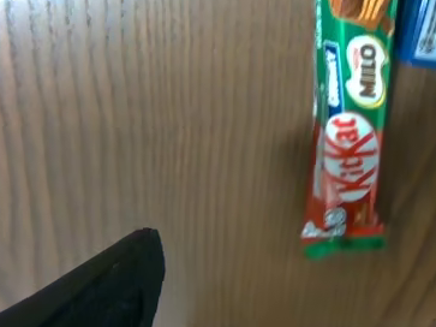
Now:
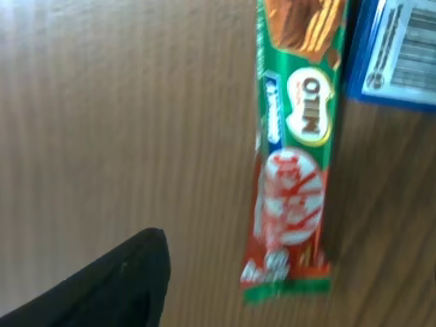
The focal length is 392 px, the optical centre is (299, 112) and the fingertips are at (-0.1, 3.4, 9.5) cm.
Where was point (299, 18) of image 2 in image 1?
out of view
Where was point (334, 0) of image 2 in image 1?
out of view
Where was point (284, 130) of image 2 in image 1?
[343, 94]
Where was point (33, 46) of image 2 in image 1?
[118, 27]
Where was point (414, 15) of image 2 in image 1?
out of view
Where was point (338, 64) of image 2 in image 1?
[391, 31]
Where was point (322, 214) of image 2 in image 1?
[377, 174]
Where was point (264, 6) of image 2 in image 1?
out of view
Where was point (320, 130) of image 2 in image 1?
[375, 93]
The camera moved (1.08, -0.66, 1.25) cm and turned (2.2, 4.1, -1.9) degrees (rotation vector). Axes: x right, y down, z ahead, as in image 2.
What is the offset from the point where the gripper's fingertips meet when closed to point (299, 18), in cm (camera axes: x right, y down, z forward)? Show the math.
Match in image 1: out of view, so can't triangulate
Depth ≈ 11.6 cm
Right of the camera = (x - centre x) × depth / focal length = (299 - 299) × 11.6 / 392 = 0.0 cm
Down from the camera = (y - centre y) × depth / focal length = (18 - 112) × 11.6 / 392 = -2.8 cm
Offset = (right, down, depth) - fingertips = (0.0, -2.8, 11.6) - (-0.1, 3.4, 9.5) = (0.1, -6.2, 2.1) cm
Between the fingers? no
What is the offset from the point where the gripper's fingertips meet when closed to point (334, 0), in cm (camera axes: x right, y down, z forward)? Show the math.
Match in image 1: out of view, so can't triangulate
Depth ≈ 11.7 cm
Right of the camera = (x - centre x) × depth / focal length = (334 - 299) × 11.7 / 392 = 1.0 cm
Down from the camera = (y - centre y) × depth / focal length = (0 - 112) × 11.7 / 392 = -3.3 cm
Offset = (right, down, depth) - fingertips = (1.0, -3.3, 11.7) - (-0.1, 3.4, 9.5) = (1.1, -6.7, 2.2) cm
Between the fingers? no
